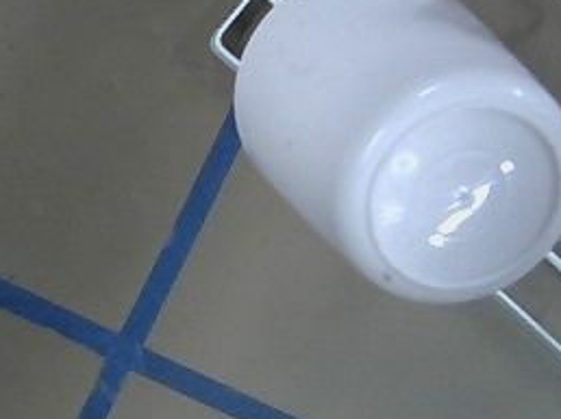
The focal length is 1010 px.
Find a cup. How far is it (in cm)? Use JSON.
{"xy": [418, 146], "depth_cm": 21.8}
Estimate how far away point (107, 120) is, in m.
0.37
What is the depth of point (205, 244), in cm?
37.4
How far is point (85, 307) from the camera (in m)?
0.37
